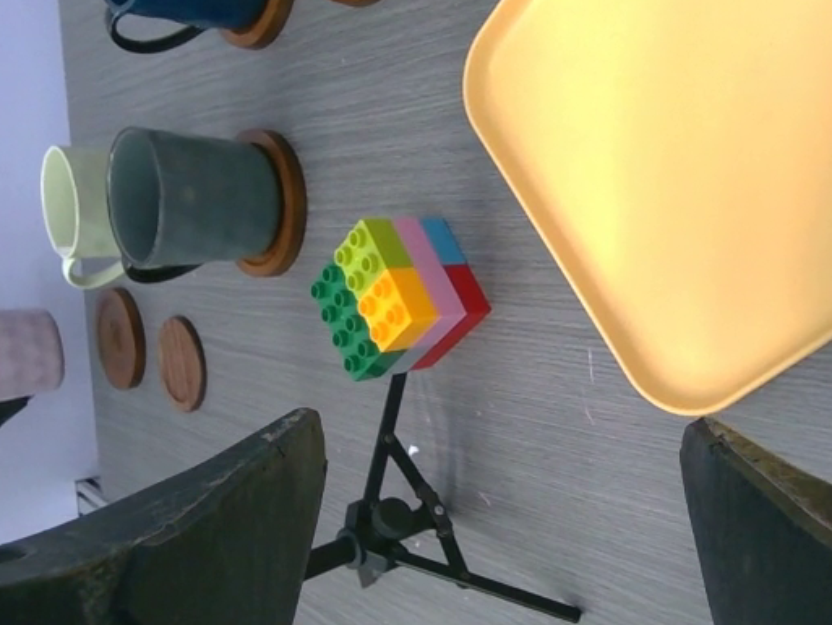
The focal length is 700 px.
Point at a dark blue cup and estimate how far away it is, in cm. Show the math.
Location: (221, 4)
Endpoints: (106, 0), (266, 0)
Span in pixels = 266 - 106 = 160 px
Real span ≈ 10.1 cm
Distance = focal length · real span / span in pixels = 700 · 10.1 / 160 = 44.2 cm
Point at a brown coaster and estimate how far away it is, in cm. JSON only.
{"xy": [273, 262], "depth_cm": 51.2}
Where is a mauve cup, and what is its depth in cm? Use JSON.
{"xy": [0, 344], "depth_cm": 64.0}
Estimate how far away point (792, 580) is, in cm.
9.2
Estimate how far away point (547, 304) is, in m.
0.363
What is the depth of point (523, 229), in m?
0.368
